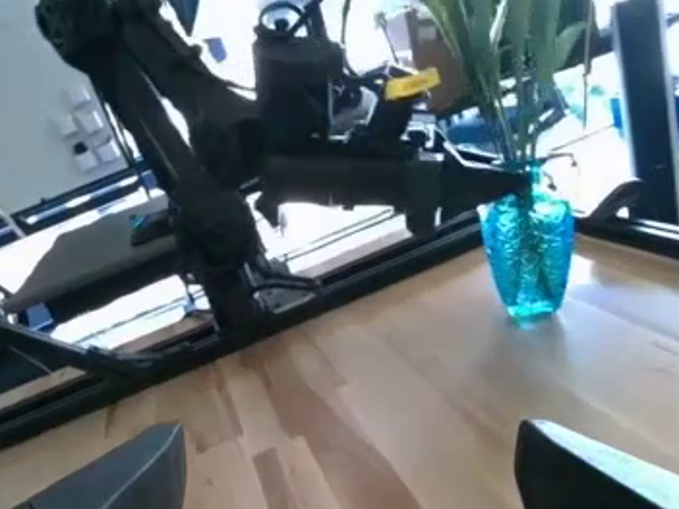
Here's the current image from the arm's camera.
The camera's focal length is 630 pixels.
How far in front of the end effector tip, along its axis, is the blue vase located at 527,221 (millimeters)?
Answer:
About 399 millimeters along the axis.
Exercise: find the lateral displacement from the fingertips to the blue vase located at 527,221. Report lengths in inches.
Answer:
6.5 inches to the right to line up with the blue vase located at 527,221.
